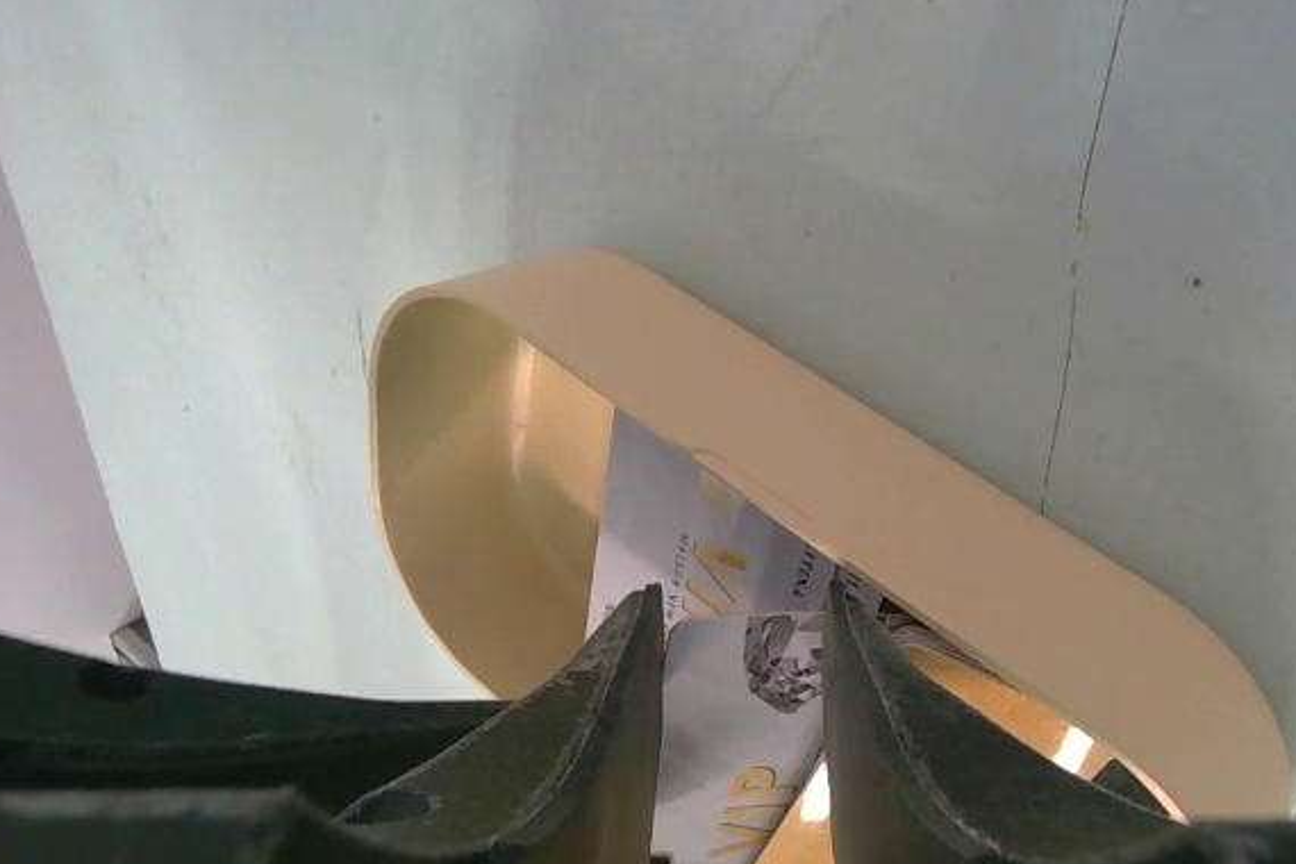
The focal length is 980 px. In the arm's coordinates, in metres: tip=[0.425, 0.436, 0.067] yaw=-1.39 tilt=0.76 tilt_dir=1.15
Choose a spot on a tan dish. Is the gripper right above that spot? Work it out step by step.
Tan dish: at (535, 342)
Going straight down, the gripper lands at: (812, 562)
Offset right in the picture ≈ -0.049 m
Offset up in the picture ≈ 0.031 m
Picture right, in the arm's axes = (cos(yaw), sin(yaw)) = (cos(-1.39), sin(-1.39)) = (0.180, -0.984)
Picture up, in the arm's axes = (-sin(yaw), cos(yaw)) = (0.984, 0.180)
Move = offset right × picture right + offset up × picture up = -0.049 × (0.180, -0.984) + 0.031 × (0.984, 0.180) = (0.022, 0.054) m
New position = tip + move = (0.425, 0.436) + (0.022, 0.054) = (0.447, 0.490) m
Length of the move = √(0.022² + 0.054²) = 0.058 m
Lined up (within 0.02 m)? 0.058 ≥ 0.02, so no
